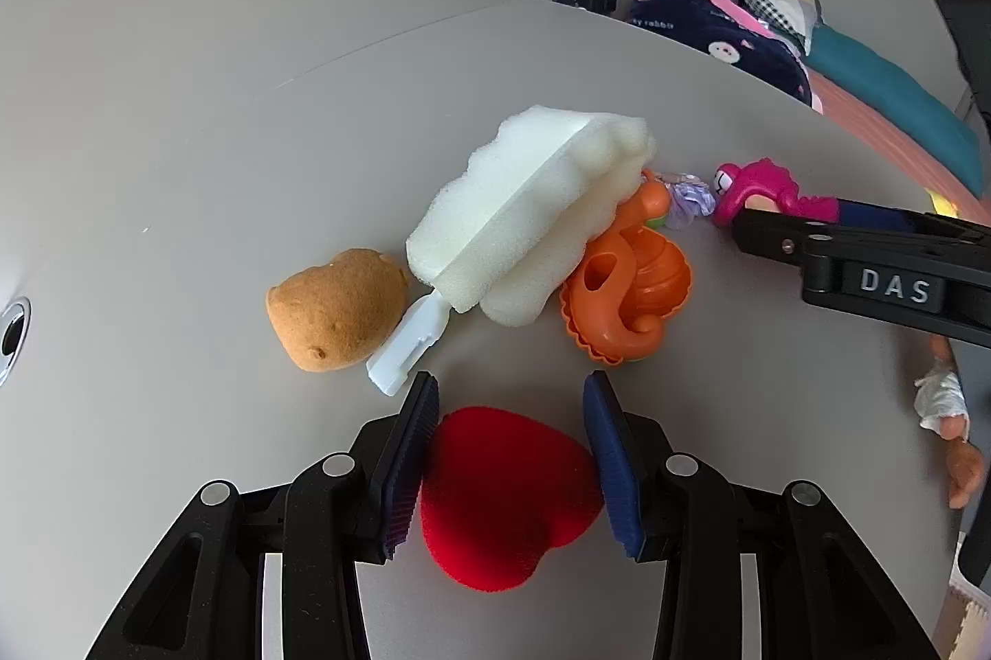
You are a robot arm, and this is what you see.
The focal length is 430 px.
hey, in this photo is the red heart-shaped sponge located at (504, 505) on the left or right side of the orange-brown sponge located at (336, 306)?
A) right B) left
A
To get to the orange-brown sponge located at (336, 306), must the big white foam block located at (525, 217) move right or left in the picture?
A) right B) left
B
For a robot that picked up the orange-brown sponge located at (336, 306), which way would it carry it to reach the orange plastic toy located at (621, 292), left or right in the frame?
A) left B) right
B
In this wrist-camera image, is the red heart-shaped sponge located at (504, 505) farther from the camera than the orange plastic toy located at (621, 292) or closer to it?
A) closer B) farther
A
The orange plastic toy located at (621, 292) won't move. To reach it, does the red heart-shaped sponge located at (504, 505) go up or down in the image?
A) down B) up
B
